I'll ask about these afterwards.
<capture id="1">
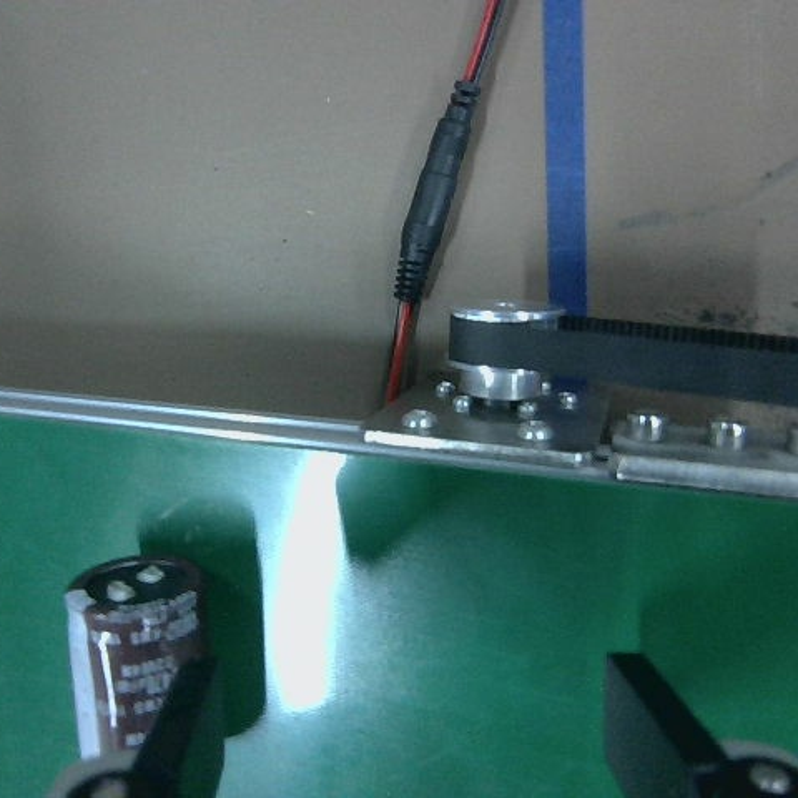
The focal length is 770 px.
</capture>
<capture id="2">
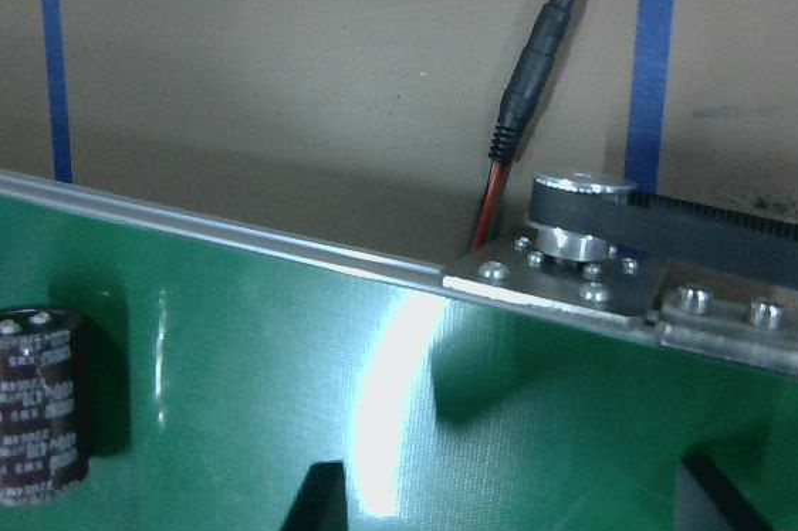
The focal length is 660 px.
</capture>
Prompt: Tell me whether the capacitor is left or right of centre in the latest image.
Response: left

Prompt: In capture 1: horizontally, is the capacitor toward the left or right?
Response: left

